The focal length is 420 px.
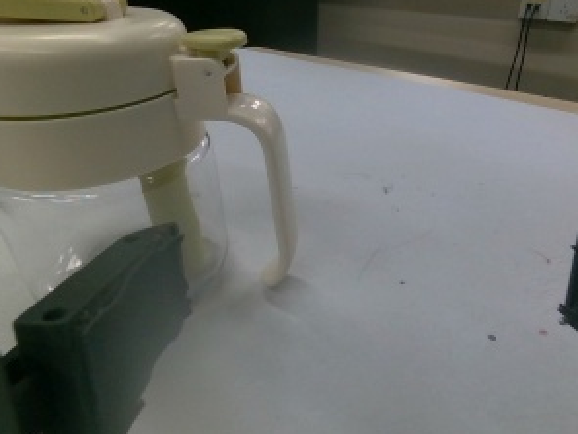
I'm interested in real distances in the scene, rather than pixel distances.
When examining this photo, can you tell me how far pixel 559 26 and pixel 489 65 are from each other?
0.741 feet

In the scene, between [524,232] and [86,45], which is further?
[524,232]

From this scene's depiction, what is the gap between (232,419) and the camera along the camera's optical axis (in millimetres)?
148

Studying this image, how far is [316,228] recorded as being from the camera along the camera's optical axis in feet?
0.78

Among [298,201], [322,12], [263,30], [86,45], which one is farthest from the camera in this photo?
[322,12]

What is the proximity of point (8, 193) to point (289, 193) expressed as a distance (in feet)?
0.31

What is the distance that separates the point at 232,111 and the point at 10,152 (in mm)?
68

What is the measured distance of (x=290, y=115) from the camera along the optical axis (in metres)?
0.38

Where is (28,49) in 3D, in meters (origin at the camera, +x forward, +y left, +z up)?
(0.127, 0.073, 0.047)

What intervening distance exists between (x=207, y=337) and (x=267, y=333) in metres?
0.03

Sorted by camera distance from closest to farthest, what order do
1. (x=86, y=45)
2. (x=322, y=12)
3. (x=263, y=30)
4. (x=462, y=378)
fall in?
1. (x=86, y=45)
2. (x=462, y=378)
3. (x=263, y=30)
4. (x=322, y=12)

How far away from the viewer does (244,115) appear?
0.490 feet

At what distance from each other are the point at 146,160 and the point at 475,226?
6.77 inches

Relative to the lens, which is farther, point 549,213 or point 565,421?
point 549,213

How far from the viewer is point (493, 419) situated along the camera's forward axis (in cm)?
13.7

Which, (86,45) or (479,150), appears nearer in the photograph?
(86,45)

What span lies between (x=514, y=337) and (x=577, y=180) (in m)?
0.16

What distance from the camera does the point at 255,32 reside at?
1184mm

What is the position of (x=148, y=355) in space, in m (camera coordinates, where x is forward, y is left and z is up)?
(0.077, 0.024, -0.024)

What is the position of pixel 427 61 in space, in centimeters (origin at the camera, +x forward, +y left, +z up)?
(144.5, -49.0, 55.2)

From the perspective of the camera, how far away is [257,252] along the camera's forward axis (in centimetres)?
22.3

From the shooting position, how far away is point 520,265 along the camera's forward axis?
7.78 inches

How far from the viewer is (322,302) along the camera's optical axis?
0.622 ft
